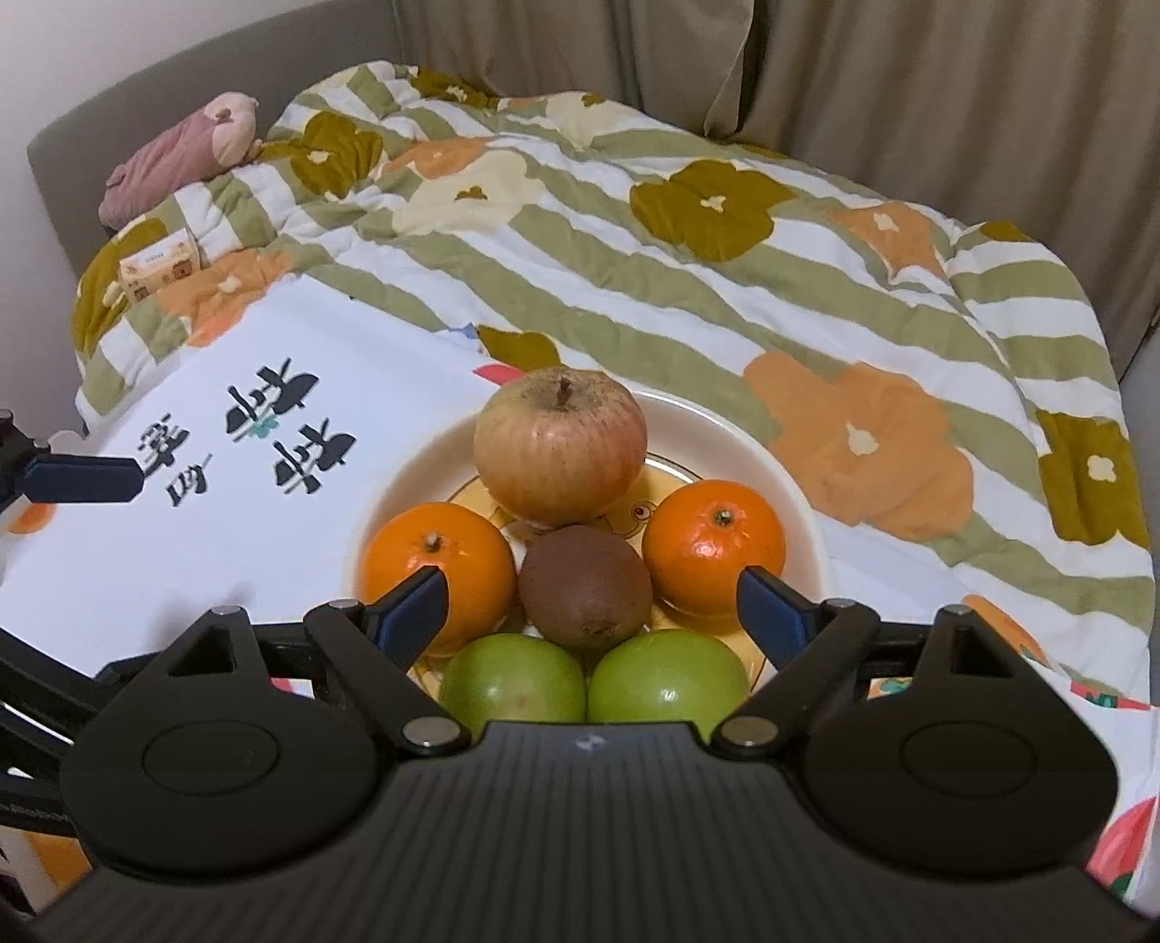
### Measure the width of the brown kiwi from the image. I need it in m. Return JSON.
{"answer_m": 0.046}

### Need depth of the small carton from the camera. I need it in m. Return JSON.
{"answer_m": 0.669}

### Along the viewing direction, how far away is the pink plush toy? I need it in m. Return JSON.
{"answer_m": 0.733}

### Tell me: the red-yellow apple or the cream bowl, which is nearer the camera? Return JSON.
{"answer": "red-yellow apple"}

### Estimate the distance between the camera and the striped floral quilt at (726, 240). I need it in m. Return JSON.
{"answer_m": 0.718}

